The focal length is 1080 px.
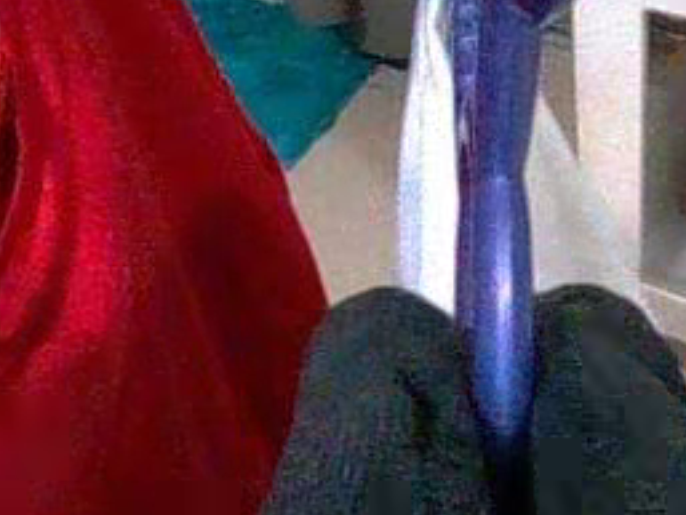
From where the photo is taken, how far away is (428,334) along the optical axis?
0.082 m

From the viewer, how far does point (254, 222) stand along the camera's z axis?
1.092 ft

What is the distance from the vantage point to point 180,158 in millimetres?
310

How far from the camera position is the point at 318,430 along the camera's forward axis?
0.073 meters

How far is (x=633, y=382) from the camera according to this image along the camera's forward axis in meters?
0.075

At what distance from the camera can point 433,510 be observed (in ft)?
0.217

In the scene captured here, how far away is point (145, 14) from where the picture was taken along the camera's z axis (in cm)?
30.7

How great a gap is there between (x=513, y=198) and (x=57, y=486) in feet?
0.581

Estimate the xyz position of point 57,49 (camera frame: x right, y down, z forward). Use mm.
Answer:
(-69, -50, 264)

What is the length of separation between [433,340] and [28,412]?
0.568 feet

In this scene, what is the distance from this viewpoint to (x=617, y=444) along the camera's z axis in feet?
0.227

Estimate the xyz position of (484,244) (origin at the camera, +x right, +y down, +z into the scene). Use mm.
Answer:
(11, -1, 82)

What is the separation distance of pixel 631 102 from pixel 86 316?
635 millimetres
